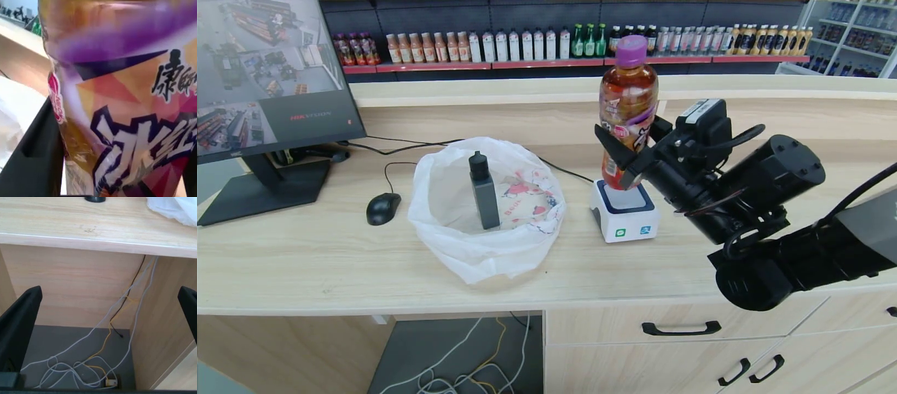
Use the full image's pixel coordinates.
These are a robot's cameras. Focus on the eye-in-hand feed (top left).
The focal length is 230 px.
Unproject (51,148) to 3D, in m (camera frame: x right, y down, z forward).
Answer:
(-0.017, 0.018, 0.084)

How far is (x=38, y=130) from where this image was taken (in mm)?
93

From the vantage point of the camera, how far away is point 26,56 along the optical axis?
64.0 cm

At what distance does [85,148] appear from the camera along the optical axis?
0.08 meters

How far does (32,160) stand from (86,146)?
0.02 m

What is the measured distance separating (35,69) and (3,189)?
1.943ft

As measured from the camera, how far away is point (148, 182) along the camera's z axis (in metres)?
0.08

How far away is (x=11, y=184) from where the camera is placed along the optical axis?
7.0cm

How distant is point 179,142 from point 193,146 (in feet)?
0.04

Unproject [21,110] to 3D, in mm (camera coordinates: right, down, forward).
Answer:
(-134, 21, 402)

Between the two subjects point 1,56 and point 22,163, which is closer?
point 22,163

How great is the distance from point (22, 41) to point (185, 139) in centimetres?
51.8

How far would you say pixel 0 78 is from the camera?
1.275 ft

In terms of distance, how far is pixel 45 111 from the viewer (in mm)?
101

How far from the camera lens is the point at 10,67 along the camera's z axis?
68.0cm

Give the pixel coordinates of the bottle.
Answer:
[134, 82]
